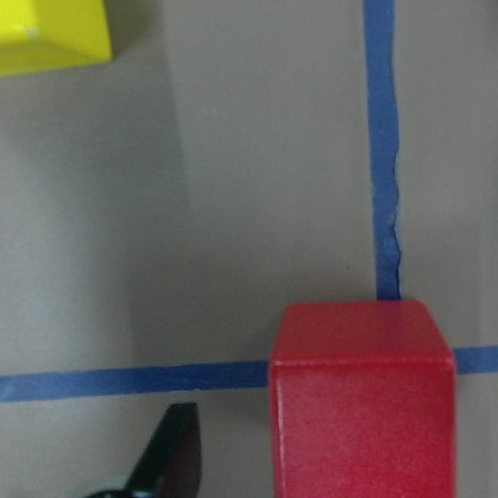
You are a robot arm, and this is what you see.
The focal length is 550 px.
To face the red block at pixel [363, 372] head-on, the arm should shift in its camera frame up.
